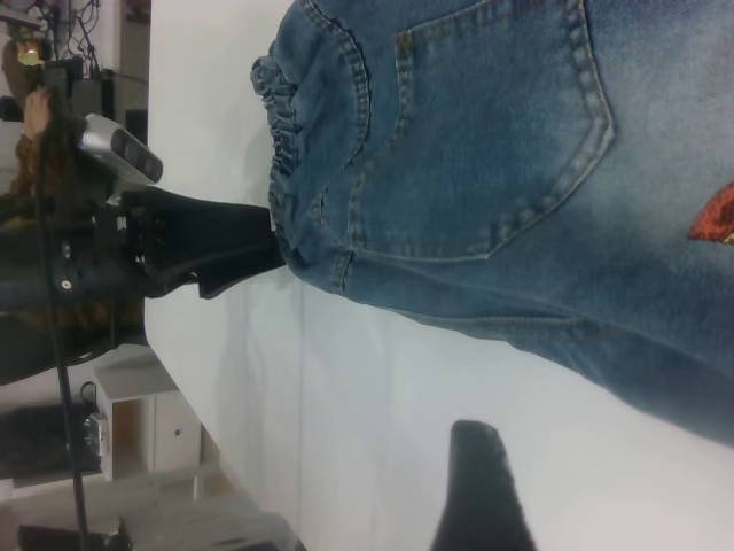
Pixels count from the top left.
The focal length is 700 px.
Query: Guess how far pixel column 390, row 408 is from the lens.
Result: It's roughly 16.2 inches from the lens.
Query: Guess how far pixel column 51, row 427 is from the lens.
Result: It's roughly 127.4 inches from the lens.
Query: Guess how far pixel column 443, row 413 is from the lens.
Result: It's roughly 14.4 inches from the lens.
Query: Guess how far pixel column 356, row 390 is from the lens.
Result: It's roughly 17.5 inches from the lens.
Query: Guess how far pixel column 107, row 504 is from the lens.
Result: It's roughly 55.0 inches from the lens.
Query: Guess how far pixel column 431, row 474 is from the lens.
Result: It's roughly 14.9 inches from the lens.
